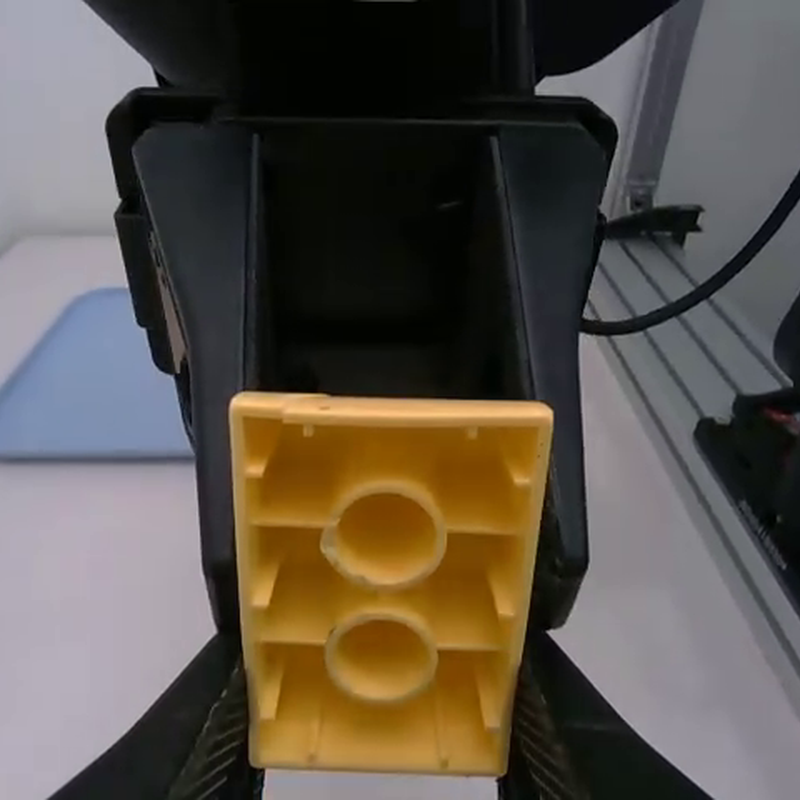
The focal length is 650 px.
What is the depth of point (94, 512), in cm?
44.0
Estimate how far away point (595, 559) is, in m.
0.41
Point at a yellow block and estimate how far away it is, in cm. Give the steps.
Pixel: (389, 515)
Opposite edges: (238, 580), (530, 589)
Size in the image = sqrt((530 - 238)^2 + (589 - 580)^2) = 292 px
True size: about 3.1 cm
Distance from the camera = focal length * true size / size in the image = 650 * 3.1 / 292 = 6.9 cm
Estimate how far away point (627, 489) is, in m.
0.46
